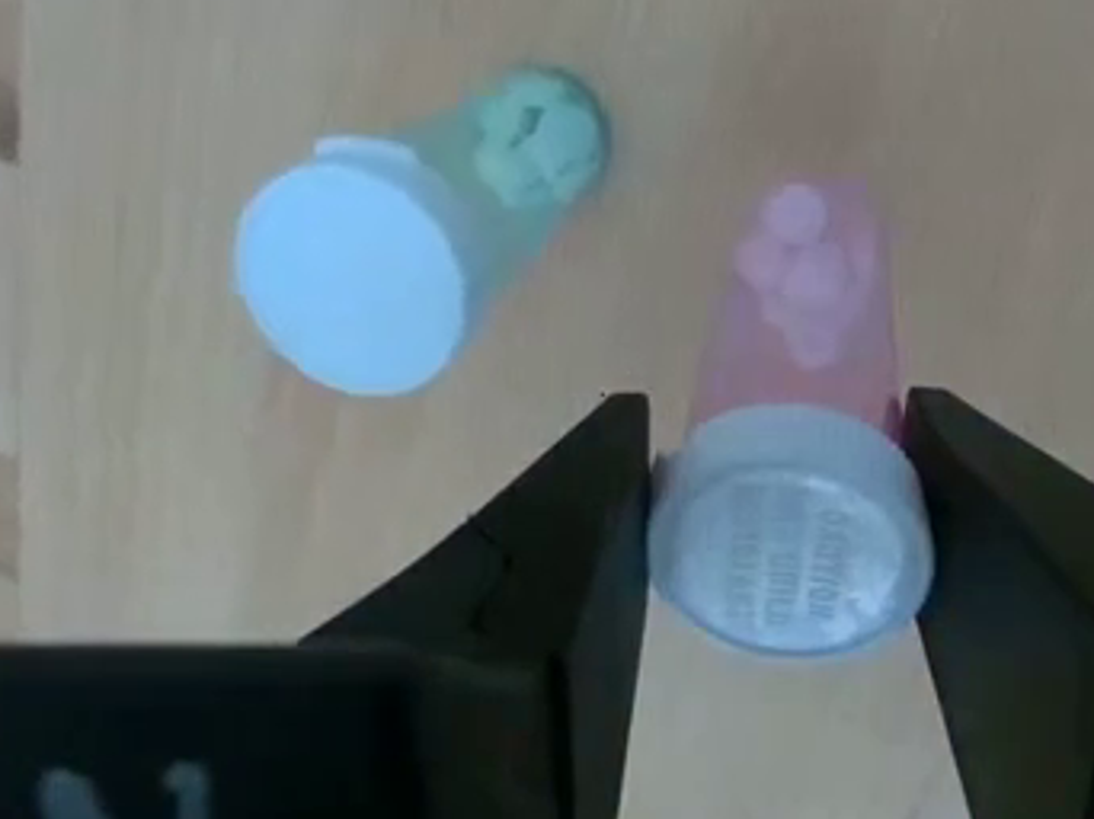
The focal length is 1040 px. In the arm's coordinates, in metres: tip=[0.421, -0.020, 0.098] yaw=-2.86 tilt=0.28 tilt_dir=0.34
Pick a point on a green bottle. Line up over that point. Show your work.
Green bottle: at (407, 235)
Where the gripper would land: (763, 436)
Gap right in the image ≈ -0.035 m
Gap up in the image ≈ 0.022 m
Image right, in the arm's axes = (cos(yaw), sin(yaw)) = (cos(-2.86), sin(-2.86)) = (-0.961, -0.278)
Image up, in the arm's axes = (-sin(yaw), cos(yaw)) = (0.278, -0.961)
Move = gap right × image right + gap up × image up = -0.035 × (-0.961, -0.278) + 0.022 × (0.278, -0.961) = (0.040, -0.011) m
Target = tip + move = (0.421, -0.020) + (0.040, -0.011) = (0.461, -0.031) m
Length of the move = √(0.040² + (-0.011)²) = 0.041 m
Lined up before moving (within 0.02 m)? 0.041 ≥ 0.02, so no
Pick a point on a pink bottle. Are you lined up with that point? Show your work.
Pink bottle: at (801, 366)
Where the gripper would land: (763, 436)
Gap right in the image ≈ 0.004 m
Gap up in the image ≈ 0.011 m
Image right, in the arm's axes = (cos(yaw), sin(yaw)) = (cos(-2.86), sin(-2.86)) = (-0.961, -0.278)
Image up, in the arm's axes = (-sin(yaw), cos(yaw)) = (0.278, -0.961)
Move = gap right × image right + gap up × image up = 0.004 × (-0.961, -0.278) + 0.011 × (0.278, -0.961) = (-0.001, -0.012) m
Target = tip + move = (0.421, -0.020) + (-0.001, -0.012) = (0.420, -0.032) m
Length of the move = √((-0.001)² + (-0.012)²) = 0.012 m
Lined up (within 0.02 m)? 0.012 < 0.02, so yes
